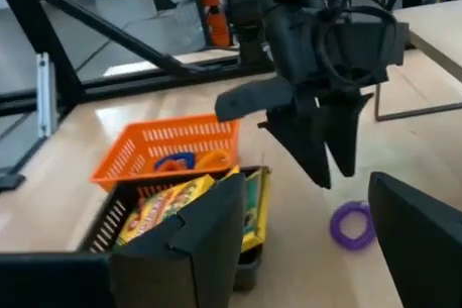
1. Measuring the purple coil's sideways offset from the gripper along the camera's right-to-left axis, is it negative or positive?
negative
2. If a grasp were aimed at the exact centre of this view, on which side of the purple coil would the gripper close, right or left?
left
